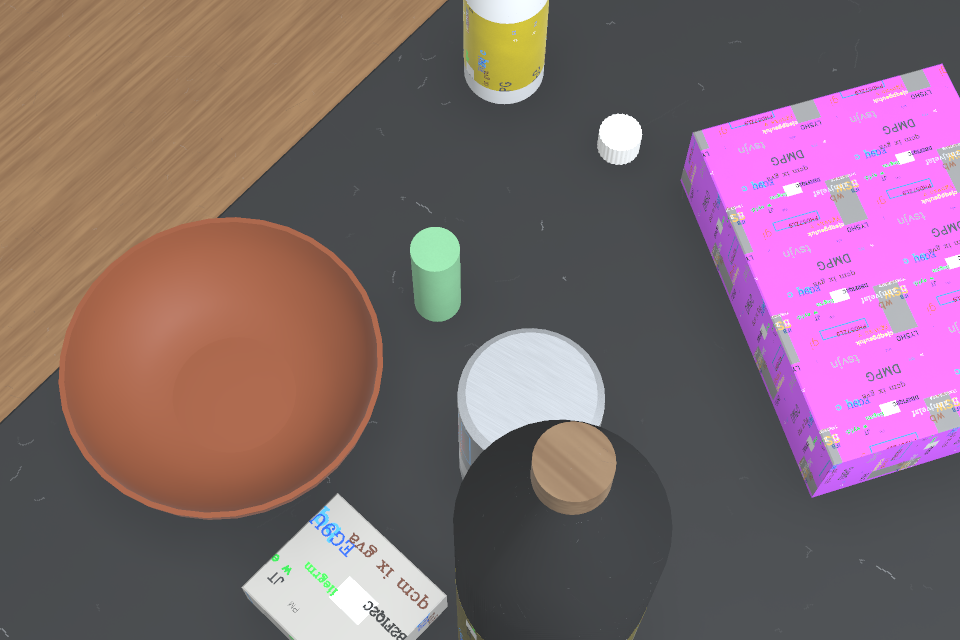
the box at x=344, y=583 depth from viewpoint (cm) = 82.5
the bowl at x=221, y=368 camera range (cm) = 89.8
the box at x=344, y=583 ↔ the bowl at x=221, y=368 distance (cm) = 15.4
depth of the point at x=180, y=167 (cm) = 190.5
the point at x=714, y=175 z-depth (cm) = 88.6
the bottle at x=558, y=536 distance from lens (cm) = 57.6
